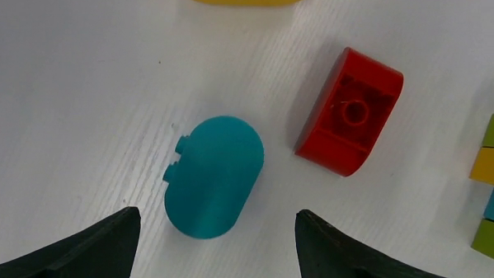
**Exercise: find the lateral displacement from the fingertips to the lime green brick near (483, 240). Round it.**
0.15 m to the right, approximately.

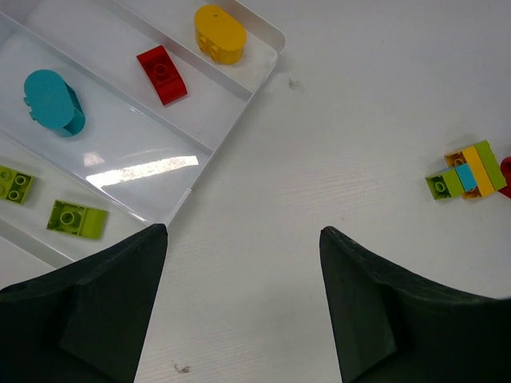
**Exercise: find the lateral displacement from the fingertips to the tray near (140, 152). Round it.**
0.12 m to the left, approximately.

